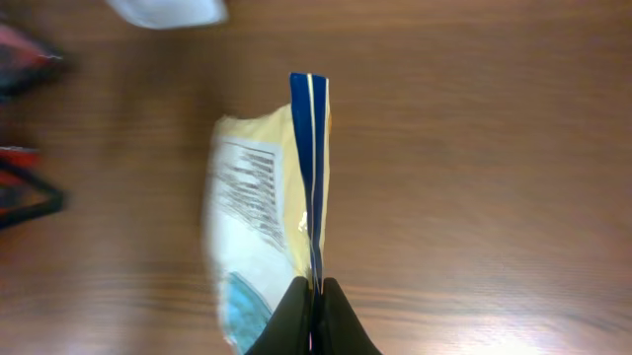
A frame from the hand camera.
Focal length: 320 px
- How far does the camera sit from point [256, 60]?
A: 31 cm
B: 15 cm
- A
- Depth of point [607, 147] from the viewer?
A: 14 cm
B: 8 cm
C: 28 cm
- C
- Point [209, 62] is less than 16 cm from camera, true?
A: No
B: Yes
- A
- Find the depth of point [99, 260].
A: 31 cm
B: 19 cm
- A
